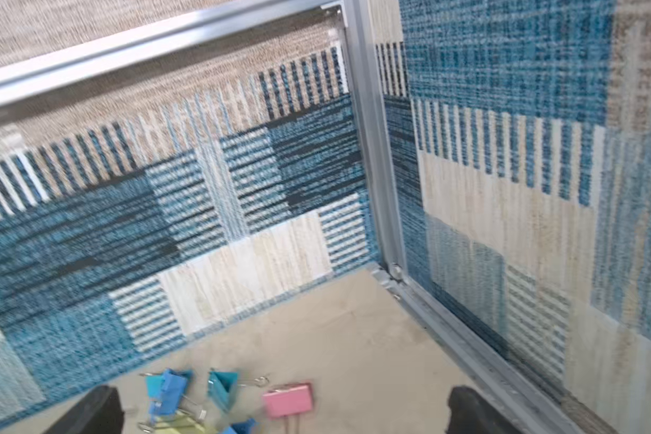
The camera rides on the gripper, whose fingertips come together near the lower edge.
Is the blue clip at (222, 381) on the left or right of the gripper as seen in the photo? left
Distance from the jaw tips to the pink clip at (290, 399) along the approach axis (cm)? 20.0 centimeters
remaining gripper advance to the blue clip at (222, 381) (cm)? 22.4 centimeters
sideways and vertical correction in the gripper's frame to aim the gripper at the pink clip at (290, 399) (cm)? right 0.6 centimeters and down 26.3 centimeters
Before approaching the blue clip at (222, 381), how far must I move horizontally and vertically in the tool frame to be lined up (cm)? left 7.2 centimeters and down 26.6 centimeters
